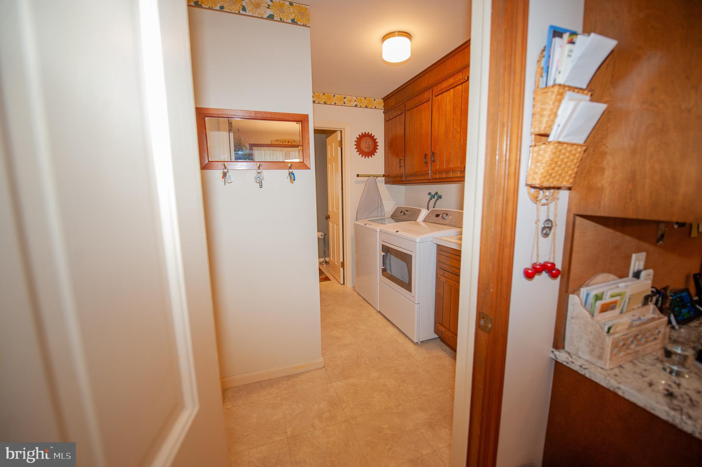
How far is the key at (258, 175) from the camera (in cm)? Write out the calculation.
Edges: (259, 163), (259, 187)
Physical size ≈ 15.2 cm
Size in the image = 187 − 163 = 24 px
Focal length ≈ 270 px
Distance = focal length × physical size / size in the image = 270 × 15.2 / 24 = 171.0 cm
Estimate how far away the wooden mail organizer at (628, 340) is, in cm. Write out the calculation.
Edges: (565, 331), (666, 331)
Physical size ≈ 32.2 cm
Size in the image = 666 − 565 = 101 px
Distance = focal length × physical size / size in the image = 270 × 32.2 / 101 = 86.1 cm
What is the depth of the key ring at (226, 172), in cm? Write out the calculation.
Edges: (223, 163), (230, 183)
Physical size ≈ 12.6 cm
Size in the image = √((230 − 223)² + (183 − 163)²) = 21 px
Distance = focal length × physical size / size in the image = 270 × 12.6 / 21 = 162.0 cm
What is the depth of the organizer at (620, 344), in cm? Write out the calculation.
Edges: (565, 331), (665, 331)
Physical size ≈ 32.1 cm
Size in the image = 665 − 565 = 100 px
Distance = focal length × physical size / size in the image = 270 × 32.1 / 100 = 86.7 cm
